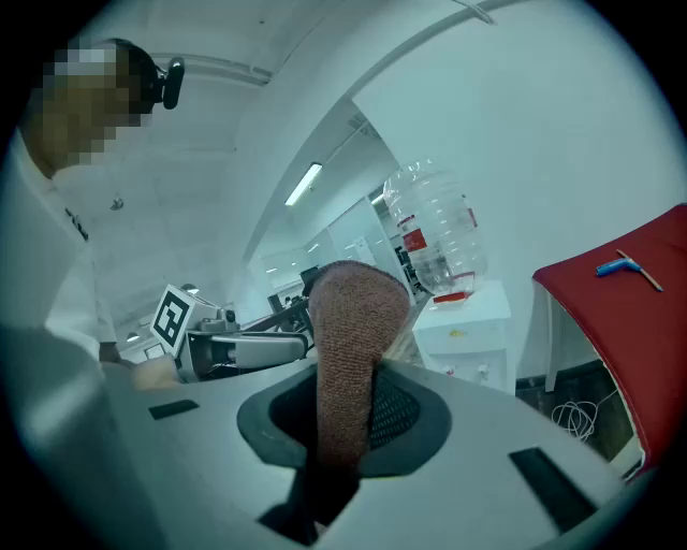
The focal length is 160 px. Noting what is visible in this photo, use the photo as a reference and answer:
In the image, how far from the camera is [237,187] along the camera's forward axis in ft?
6.662

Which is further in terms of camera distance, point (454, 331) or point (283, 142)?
point (283, 142)

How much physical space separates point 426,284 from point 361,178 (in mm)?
3128

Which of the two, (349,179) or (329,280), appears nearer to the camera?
(329,280)

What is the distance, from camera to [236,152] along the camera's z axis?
1794 mm

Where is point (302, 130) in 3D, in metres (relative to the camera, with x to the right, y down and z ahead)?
(-0.365, -1.164, 1.002)

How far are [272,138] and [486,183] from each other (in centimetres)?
184.1

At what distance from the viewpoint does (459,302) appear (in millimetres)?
455

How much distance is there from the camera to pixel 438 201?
14.87 inches

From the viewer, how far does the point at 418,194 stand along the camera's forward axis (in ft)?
1.304

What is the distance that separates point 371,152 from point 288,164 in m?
2.202

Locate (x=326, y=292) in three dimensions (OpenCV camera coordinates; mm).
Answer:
(-12, 9, 88)

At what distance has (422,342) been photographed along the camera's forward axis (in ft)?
1.581

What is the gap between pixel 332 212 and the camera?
3.584 m

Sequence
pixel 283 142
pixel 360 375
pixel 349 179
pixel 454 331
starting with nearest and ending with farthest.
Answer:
pixel 360 375 → pixel 454 331 → pixel 283 142 → pixel 349 179

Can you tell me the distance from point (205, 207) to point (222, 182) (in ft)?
2.422

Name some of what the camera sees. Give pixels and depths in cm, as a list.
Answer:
- cloth (349, 345): 7.2 cm
- dispenser (467, 329): 37.3 cm

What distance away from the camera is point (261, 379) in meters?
0.062
